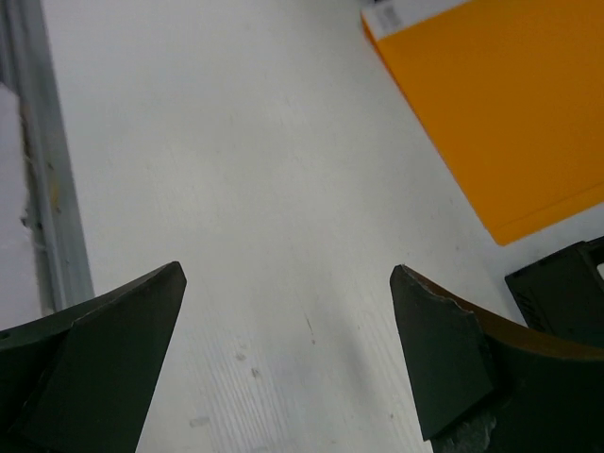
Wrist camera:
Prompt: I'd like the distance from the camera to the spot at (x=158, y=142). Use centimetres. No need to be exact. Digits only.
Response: 33

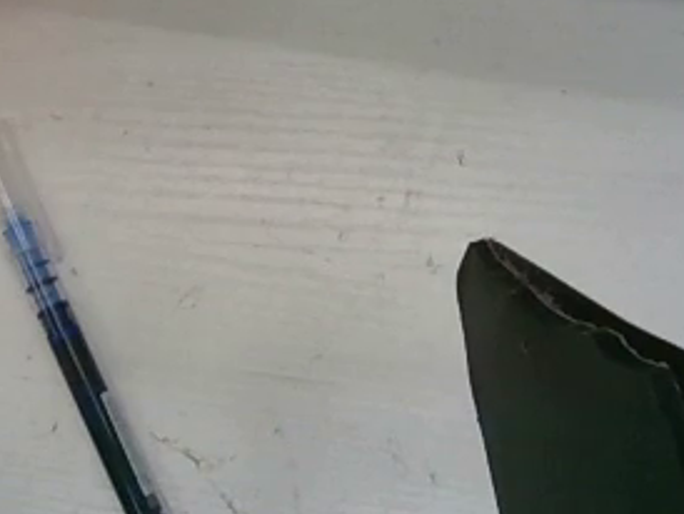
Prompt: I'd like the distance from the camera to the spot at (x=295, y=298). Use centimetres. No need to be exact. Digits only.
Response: 28

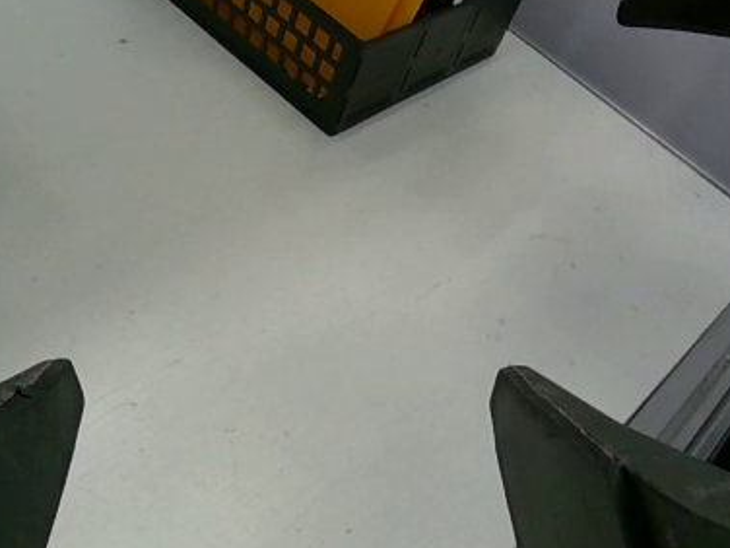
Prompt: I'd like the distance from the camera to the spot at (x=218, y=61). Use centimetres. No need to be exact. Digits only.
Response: 64

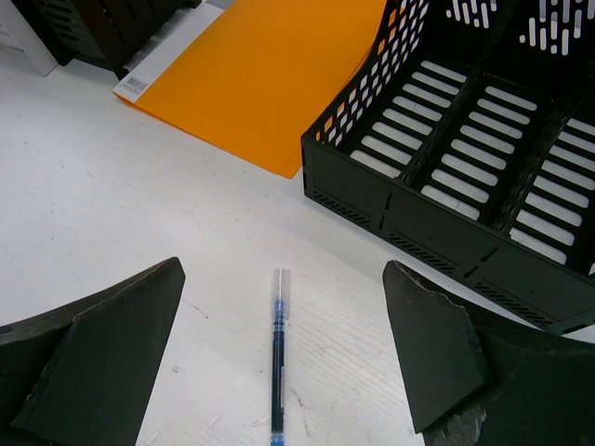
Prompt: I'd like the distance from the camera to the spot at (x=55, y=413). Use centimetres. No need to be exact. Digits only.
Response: 7

